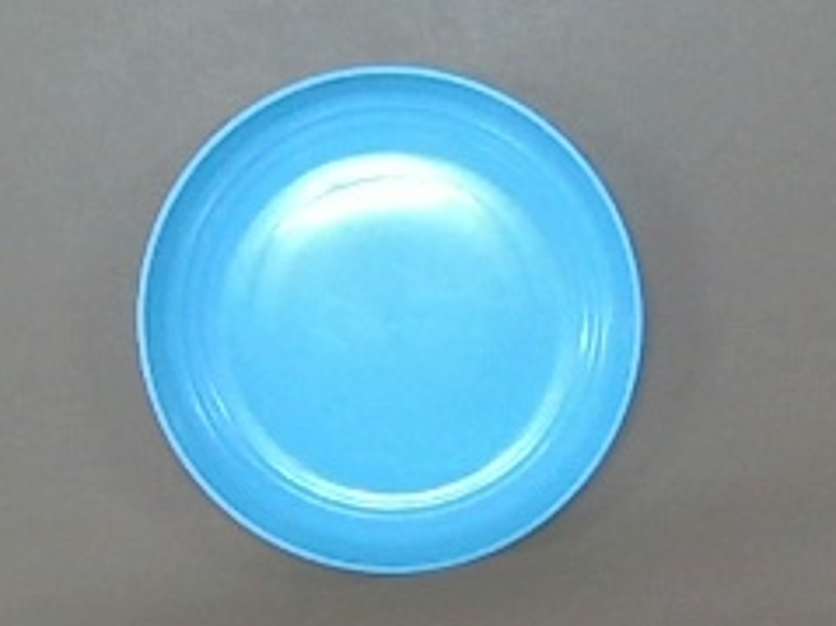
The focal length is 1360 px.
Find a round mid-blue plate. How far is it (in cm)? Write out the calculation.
Pixel: (393, 306)
Edge pixels: (212, 140), (568, 496)
Size in the image = √((568 - 212)² + (496 - 140)²) = 503 px
True size ≈ 19.6 cm
Depth = focal length × true size / size in the image = 1360 × 19.6 / 503 = 53.0 cm
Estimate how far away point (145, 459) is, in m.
0.565
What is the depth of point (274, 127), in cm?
52.6
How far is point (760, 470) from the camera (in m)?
0.565
